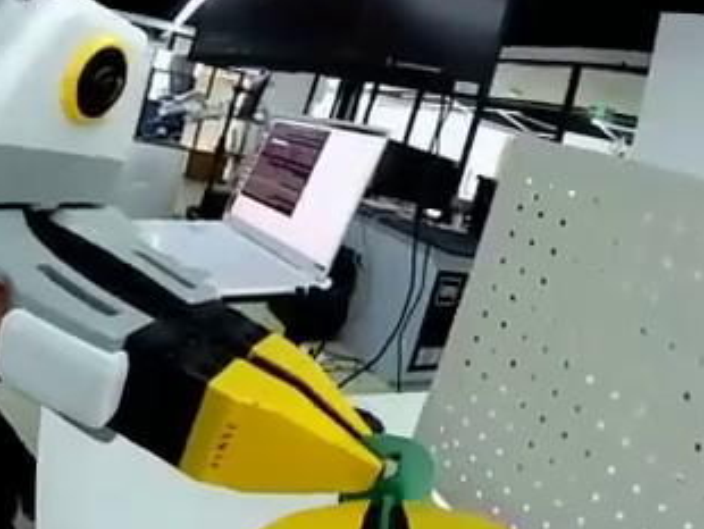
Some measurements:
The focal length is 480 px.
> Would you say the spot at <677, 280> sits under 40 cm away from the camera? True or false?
True
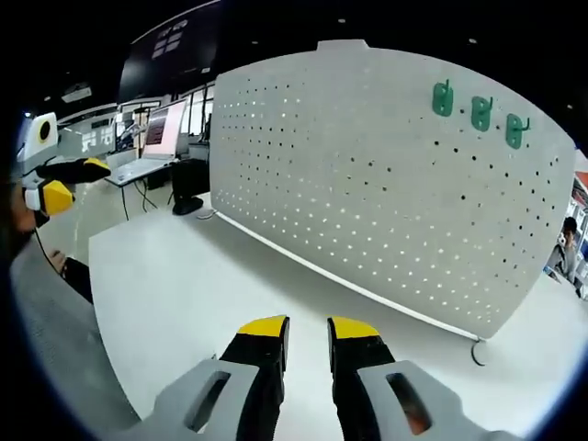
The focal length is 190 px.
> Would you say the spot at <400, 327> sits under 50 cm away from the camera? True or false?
True
